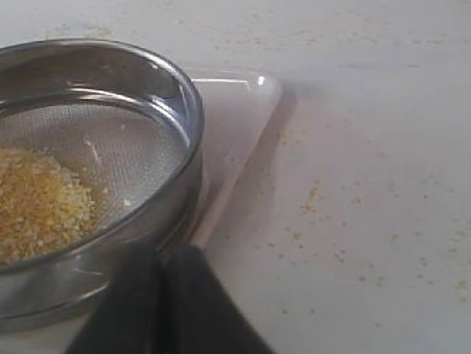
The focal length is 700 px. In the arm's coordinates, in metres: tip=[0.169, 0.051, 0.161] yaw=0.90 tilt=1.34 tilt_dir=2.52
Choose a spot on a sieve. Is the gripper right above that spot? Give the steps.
Sieve: pixel (111, 108)
Spot straight below the gripper: below the picture
Offset right in the picture ≈ -0.057 m
Offset up in the picture ≈ 0.311 m
Picture right, in the arm's axes = (cos(yaw), sin(yaw)) = (cos(0.90), sin(0.90)) = (0.622, 0.783)
Picture up, in the arm's axes = (-sin(yaw), cos(yaw)) = (-0.783, 0.622)
Move = offset right * picture right + offset up * picture up = -0.057 * (0.622, 0.783) + 0.311 * (-0.783, 0.622) = (-0.279, 0.149) m
New position = tip + move = (0.169, 0.051) + (-0.279, 0.149) = (-0.110, 0.200) m
Length of the move = sqrt((-0.279)^2 + 0.149^2) = 0.316 m
Lined up (within 0.02 m)? 0.316 >= 0.02, so no
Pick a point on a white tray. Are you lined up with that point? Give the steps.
White tray: pixel (239, 96)
Spot straight below the gripper: below the picture
Offset right in the picture ≈ 0.029 m
Offset up in the picture ≈ 0.312 m
Picture right, in the arm's axes = (cos(yaw), sin(yaw)) = (cos(0.90), sin(0.90)) = (0.622, 0.783)
Picture up, in the arm's axes = (-sin(yaw), cos(yaw)) = (-0.783, 0.622)
Move = offset right * picture right + offset up * picture up = 0.029 * (0.622, 0.783) + 0.312 * (-0.783, 0.622) = (-0.226, 0.217) m
New position = tip + move = (0.169, 0.051) + (-0.226, 0.217) = (-0.057, 0.268) m
Length of the move = sqrt((-0.226)^2 + 0.217^2) = 0.313 m
Lined up (within 0.02 m)? 0.313 >= 0.02, so no
